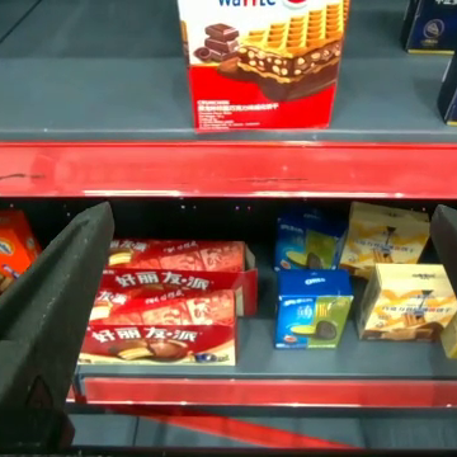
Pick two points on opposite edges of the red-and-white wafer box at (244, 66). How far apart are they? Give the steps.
Physical size ≈ 8.5 cm
Edges: (189, 66), (339, 66)
Size in pixels = 339 - 189 = 150 px
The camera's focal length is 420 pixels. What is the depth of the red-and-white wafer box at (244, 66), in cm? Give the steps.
Distance = focal length · physical size / size in pixels = 420 · 8.5 / 150 = 23.8 cm
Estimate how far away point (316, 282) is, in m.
0.491
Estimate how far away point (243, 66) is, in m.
0.229
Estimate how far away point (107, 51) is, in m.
0.347
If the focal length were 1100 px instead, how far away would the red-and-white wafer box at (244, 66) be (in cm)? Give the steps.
Distance = focal length · physical size / size in pixels = 1100 · 8.5 / 150 = 62.3 cm
